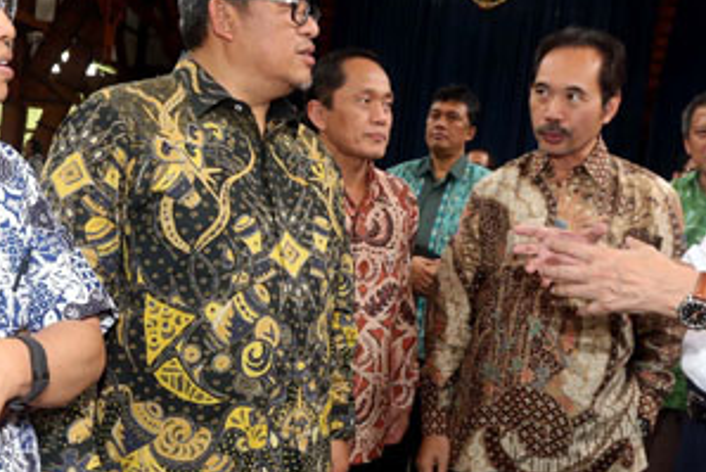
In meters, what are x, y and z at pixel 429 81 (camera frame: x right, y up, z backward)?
(1.23, 2.44, -12.77)

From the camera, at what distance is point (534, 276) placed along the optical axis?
1821 mm

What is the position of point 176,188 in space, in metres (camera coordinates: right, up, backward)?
(-0.29, 0.08, -1.31)

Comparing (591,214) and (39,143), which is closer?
(591,214)

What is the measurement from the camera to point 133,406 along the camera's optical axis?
131 centimetres

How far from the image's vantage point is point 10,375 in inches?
34.5

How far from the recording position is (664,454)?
2858 millimetres

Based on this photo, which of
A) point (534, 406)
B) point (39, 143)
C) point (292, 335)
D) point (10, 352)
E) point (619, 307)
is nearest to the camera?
point (10, 352)

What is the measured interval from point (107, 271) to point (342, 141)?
115 cm

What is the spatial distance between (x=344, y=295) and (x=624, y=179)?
75 centimetres

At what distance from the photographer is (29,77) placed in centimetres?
927

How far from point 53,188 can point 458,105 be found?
2530 mm

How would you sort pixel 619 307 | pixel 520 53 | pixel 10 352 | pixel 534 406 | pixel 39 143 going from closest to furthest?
pixel 10 352 → pixel 619 307 → pixel 534 406 → pixel 39 143 → pixel 520 53

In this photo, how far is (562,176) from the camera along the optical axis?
192cm

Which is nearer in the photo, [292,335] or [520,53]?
[292,335]

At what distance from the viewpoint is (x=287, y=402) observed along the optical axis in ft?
4.60

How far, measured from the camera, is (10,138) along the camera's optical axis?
9110 millimetres

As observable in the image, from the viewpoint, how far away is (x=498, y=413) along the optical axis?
1816mm

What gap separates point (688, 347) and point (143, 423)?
0.96 m

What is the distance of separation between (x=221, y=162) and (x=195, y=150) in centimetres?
5

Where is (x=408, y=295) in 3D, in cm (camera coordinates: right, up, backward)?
(16, -17, -232)

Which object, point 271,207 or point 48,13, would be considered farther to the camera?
point 48,13

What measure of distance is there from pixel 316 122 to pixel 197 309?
120 centimetres
